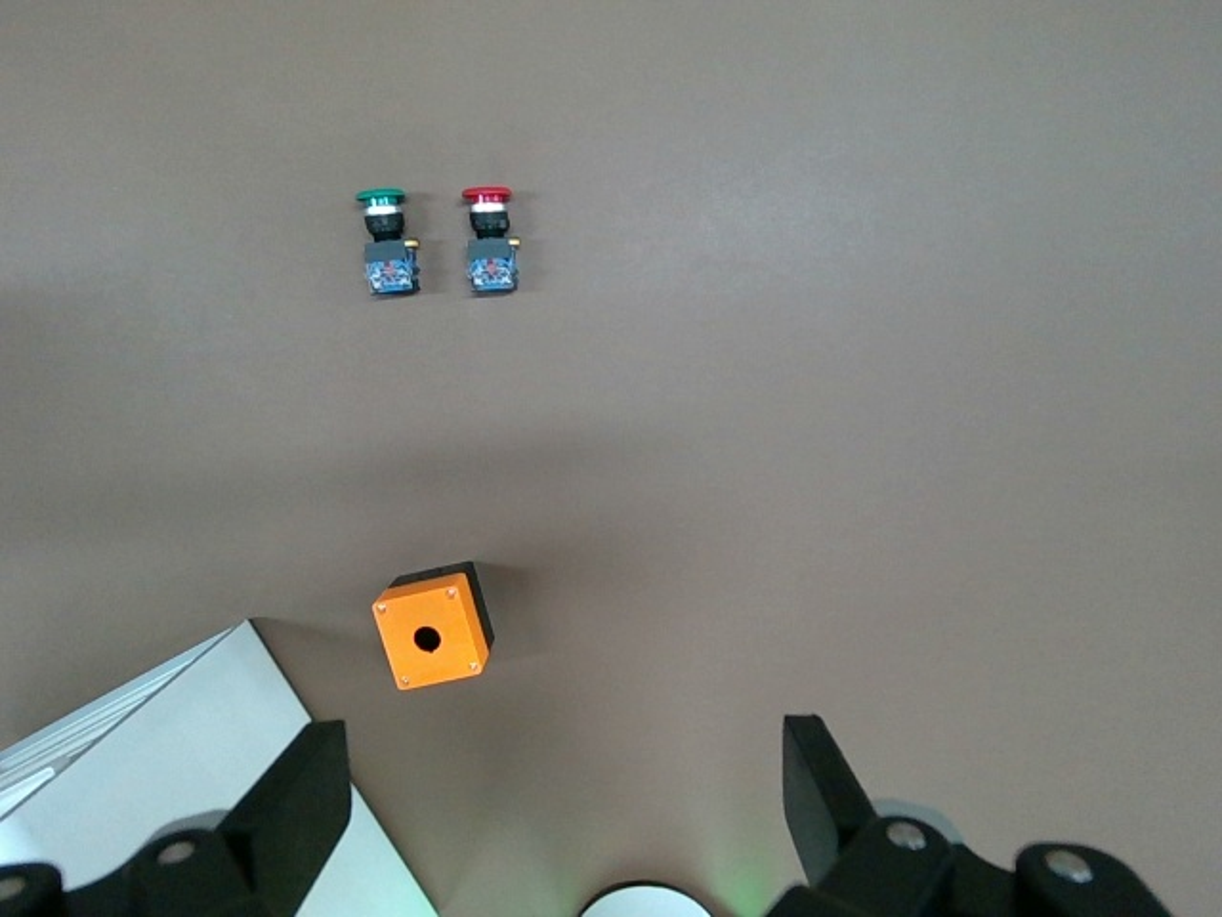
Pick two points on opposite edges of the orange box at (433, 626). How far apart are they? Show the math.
Physical size ≈ 8.6 cm
Endpoints: (383, 641), (486, 612)
Apparent size = √((486 − 383)² + (641 − 612)²) = 107 px
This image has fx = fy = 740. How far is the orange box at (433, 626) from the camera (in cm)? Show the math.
Distance = focal length × physical size / apparent size = 740 × 8.6 / 107 = 59.5 cm
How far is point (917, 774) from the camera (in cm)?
68.6
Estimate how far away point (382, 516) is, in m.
0.645
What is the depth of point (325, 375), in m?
0.622
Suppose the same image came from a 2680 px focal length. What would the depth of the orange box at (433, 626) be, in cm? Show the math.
Distance = focal length × physical size / apparent size = 2680 × 8.6 / 107 = 215.4 cm
